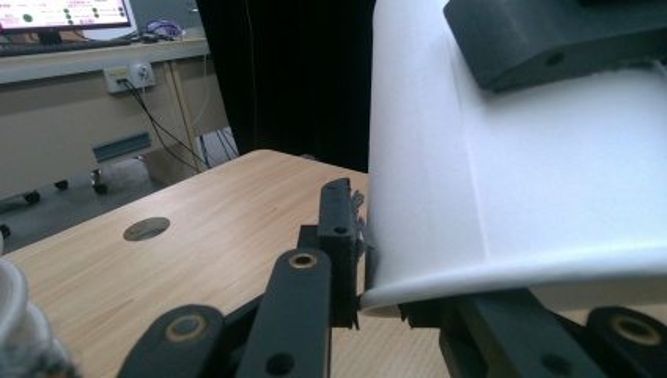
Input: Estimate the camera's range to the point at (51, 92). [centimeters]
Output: 115.5 cm
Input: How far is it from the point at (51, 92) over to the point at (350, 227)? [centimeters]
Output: 148.5 cm
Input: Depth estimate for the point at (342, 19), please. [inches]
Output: 46.1 in
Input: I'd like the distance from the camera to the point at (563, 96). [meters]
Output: 0.068 m
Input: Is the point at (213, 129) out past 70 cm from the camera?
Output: Yes
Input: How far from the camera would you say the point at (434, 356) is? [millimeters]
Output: 225 mm
